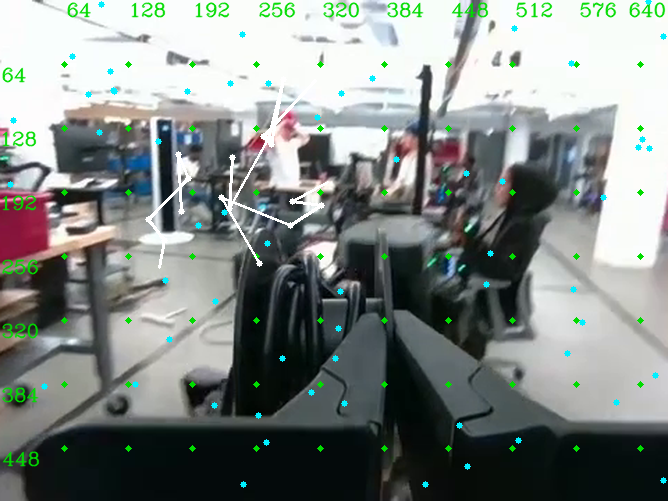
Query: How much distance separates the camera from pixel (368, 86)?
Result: It's roughly 17.9 ft from the lens.
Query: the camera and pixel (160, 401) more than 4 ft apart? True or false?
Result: True.
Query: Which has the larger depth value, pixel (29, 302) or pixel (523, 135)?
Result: Pixel (523, 135) is deeper.
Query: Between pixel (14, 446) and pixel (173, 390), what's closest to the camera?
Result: I'd say pixel (14, 446).
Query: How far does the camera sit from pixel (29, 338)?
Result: The camera is 7.6 ft from pixel (29, 338).
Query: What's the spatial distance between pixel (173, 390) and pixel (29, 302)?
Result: They're about 2.8 ft apart.
